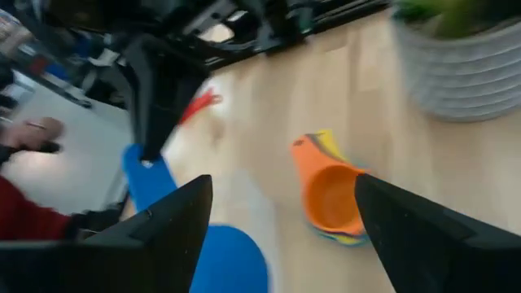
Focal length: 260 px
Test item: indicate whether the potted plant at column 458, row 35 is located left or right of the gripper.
right
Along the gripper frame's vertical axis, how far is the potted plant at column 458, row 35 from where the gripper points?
6.5 cm up
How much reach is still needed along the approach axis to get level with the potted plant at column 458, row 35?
14.3 cm
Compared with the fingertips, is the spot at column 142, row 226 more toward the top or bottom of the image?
bottom
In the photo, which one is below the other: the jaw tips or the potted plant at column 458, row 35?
the jaw tips
